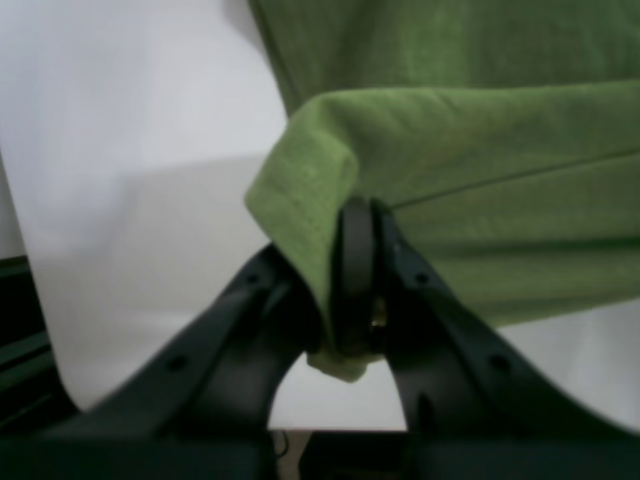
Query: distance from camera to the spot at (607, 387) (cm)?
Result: 17.8 cm
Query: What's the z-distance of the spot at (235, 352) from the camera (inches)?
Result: 2.8 in
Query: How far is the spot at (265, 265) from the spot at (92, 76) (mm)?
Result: 252 mm
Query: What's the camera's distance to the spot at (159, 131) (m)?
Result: 0.250 m
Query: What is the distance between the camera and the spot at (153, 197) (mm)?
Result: 260 mm
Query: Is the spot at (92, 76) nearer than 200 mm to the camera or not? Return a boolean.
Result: false
